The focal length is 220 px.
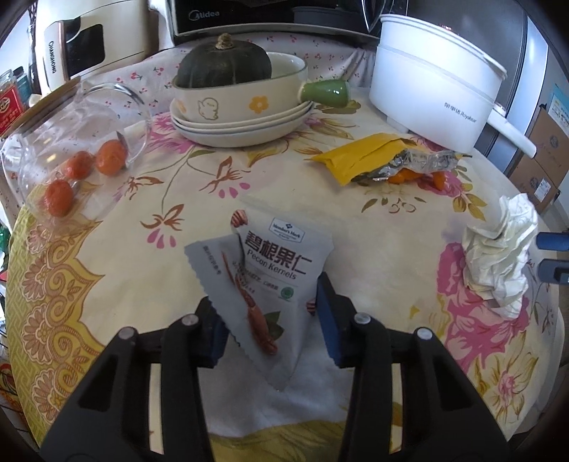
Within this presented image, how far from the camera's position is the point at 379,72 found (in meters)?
0.248

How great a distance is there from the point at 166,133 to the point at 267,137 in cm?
13.8

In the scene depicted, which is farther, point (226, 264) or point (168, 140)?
point (168, 140)

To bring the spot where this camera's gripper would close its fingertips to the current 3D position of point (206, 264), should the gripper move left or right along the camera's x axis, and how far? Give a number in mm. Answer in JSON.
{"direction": "left", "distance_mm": 27}

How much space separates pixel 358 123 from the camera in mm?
264

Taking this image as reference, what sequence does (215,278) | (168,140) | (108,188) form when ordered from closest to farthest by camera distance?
(215,278) < (108,188) < (168,140)

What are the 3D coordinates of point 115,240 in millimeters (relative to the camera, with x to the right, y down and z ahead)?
(-128, 13, 142)

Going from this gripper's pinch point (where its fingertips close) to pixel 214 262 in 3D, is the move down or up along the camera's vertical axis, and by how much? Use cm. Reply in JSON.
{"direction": "up", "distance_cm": 1.9}

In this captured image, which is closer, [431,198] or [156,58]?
[431,198]

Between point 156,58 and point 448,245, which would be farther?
point 156,58

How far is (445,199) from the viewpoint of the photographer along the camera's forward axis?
7.11 inches

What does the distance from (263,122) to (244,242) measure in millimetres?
120

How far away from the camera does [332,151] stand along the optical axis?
185 millimetres

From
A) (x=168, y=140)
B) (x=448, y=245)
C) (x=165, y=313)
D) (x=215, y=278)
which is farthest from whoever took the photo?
(x=168, y=140)

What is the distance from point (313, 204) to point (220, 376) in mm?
137

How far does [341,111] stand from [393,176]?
165mm

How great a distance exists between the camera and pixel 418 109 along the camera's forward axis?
220mm

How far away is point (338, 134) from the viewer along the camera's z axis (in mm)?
238

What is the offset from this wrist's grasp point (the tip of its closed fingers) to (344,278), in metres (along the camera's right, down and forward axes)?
(0.045, 0.000, 0.002)

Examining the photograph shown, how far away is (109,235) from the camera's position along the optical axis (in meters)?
0.144

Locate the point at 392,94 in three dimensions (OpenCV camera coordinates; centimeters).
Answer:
(17.0, -18.8, 24.3)

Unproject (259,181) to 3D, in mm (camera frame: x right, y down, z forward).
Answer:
(-14, -36, 185)

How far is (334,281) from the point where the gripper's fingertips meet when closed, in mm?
38

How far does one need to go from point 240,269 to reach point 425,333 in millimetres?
90

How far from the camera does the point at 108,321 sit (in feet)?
0.338

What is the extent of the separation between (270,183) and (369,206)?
3.35 inches

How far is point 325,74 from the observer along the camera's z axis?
35.2cm
